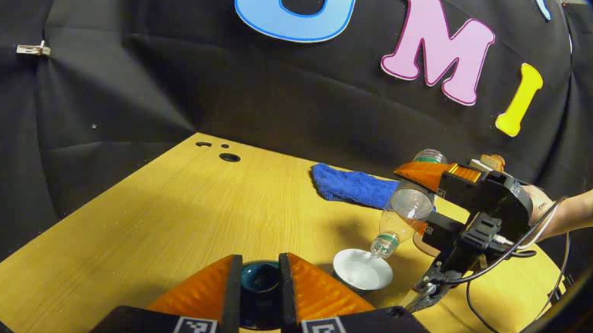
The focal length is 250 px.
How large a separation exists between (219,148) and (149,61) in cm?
34.7

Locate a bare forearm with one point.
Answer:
[586,213]

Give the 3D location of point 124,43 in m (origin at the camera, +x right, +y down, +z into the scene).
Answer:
(-0.449, -0.371, 0.451)

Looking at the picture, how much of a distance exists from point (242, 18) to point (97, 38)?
1.303 feet

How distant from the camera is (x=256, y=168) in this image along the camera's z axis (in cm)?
58.1

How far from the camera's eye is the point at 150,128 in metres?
0.611

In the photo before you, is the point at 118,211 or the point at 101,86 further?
the point at 101,86

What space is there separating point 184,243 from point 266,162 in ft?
1.287

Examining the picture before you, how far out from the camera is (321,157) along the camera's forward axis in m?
0.722

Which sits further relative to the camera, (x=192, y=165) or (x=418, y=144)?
(x=418, y=144)

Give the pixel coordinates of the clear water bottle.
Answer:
[400,213]

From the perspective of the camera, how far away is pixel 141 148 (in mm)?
625

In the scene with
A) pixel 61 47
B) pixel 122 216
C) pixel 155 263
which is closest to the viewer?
pixel 155 263

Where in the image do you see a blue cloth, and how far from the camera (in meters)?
[351, 184], 0.578 meters

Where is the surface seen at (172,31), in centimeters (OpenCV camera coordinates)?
(-30.7, -39.4, 47.3)

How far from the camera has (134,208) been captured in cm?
28.9

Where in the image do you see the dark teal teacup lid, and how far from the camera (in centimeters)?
(261,284), 12.5 centimeters

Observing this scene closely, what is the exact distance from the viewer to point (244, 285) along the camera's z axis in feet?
0.384

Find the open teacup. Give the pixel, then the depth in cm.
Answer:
(362, 269), 26.1 cm

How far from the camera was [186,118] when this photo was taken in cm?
64.7

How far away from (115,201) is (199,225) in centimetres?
13.5

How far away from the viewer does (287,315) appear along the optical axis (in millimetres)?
84

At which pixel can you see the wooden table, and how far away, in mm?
[162, 224], 285 mm
